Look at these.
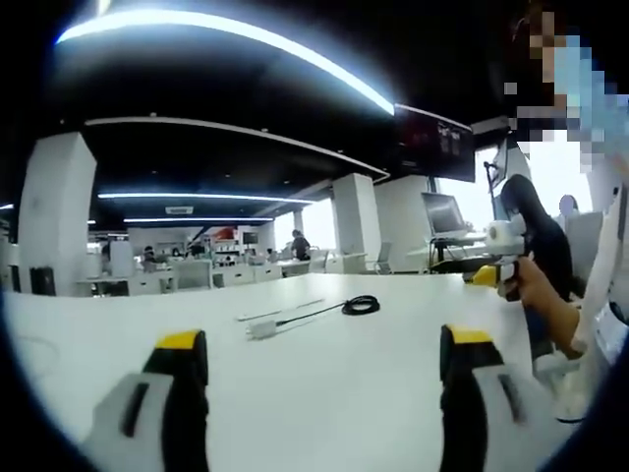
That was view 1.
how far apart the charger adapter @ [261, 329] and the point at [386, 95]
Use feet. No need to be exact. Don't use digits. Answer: Nine feet.
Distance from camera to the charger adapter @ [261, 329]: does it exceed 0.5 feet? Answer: Yes.
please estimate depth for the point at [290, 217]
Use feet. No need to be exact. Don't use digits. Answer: Twenty-one feet.
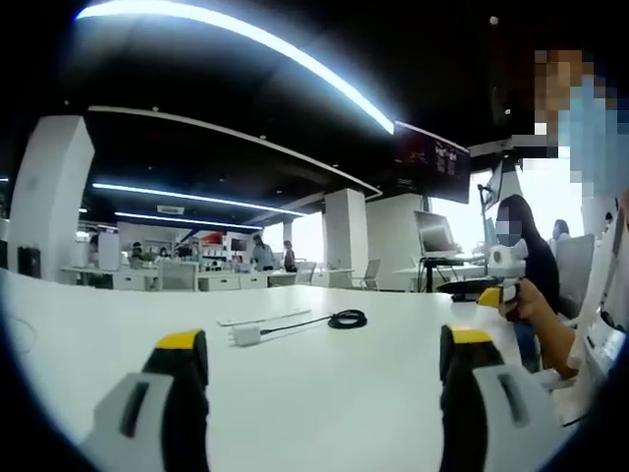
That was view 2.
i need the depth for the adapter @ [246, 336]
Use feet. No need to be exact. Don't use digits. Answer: One foot.
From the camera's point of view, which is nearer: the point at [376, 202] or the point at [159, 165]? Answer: The point at [159, 165].
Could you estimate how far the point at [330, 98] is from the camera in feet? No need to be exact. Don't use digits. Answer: Eight feet.
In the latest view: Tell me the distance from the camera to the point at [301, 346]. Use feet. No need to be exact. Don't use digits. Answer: One foot.
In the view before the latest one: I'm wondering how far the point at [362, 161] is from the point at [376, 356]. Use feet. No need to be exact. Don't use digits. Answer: Fifteen feet.
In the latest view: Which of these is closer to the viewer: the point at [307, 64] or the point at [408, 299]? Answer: The point at [408, 299].
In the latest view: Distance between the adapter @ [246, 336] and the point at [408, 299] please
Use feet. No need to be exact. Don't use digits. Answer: Two feet.
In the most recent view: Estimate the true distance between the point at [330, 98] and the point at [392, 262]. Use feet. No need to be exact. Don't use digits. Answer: Thirteen feet.
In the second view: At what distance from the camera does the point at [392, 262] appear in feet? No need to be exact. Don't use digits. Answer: Sixteen feet.
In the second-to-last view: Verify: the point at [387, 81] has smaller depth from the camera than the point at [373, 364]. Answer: No.
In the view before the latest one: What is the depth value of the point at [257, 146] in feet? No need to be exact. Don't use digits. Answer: Eleven feet.
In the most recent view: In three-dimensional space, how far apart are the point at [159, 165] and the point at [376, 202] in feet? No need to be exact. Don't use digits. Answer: Eighteen feet.
